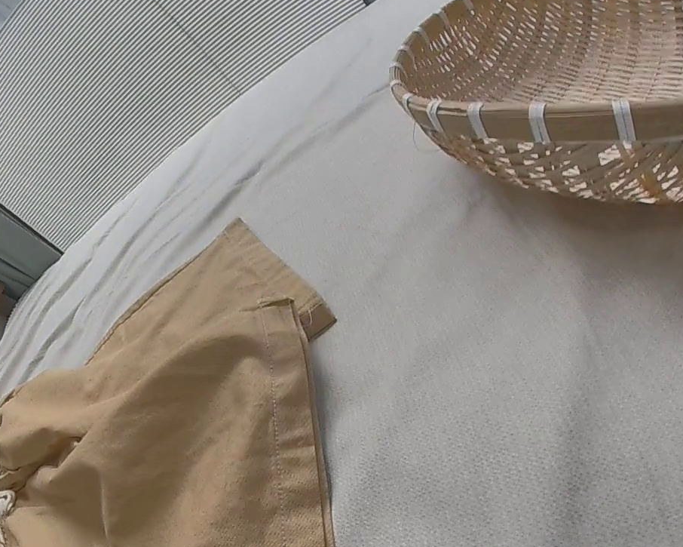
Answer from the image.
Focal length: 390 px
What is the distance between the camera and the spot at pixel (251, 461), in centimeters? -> 17.5 cm
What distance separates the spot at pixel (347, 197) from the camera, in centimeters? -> 36.2 cm
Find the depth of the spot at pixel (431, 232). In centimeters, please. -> 27.2 cm
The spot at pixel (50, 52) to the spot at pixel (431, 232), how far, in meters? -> 1.302 m
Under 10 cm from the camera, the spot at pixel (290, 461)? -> Nope
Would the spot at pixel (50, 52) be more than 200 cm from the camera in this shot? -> Nope
